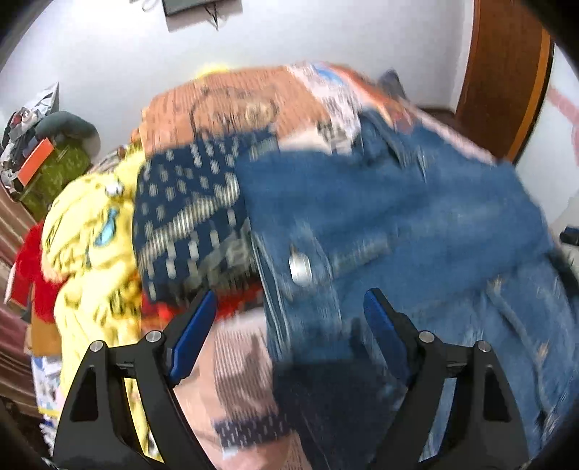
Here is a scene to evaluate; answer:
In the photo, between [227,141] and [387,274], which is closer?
[387,274]

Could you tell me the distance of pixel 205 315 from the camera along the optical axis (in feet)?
0.30

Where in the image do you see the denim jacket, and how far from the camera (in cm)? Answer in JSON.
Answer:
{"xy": [398, 224], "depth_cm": 21.4}

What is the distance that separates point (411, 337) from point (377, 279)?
12.0cm

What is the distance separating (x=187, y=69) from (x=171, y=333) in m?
1.40

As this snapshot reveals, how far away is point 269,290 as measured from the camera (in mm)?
176

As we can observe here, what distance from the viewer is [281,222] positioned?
20.1 cm

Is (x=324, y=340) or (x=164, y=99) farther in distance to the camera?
(x=164, y=99)

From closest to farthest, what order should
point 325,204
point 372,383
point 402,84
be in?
point 372,383
point 325,204
point 402,84

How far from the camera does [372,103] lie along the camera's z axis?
48.0 cm

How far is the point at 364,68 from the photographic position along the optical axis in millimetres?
1180

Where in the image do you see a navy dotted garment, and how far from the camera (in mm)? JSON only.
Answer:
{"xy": [188, 217], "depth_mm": 201}

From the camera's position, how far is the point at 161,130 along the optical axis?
369 millimetres

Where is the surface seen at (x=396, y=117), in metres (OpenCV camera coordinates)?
(0.272, -0.296, 0.469)

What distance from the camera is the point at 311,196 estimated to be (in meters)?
0.22

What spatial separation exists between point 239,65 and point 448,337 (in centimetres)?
144.3

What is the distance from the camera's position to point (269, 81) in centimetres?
53.0

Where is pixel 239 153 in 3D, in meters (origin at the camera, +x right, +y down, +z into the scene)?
(-0.068, -0.107, 0.279)

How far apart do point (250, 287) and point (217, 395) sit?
124 mm
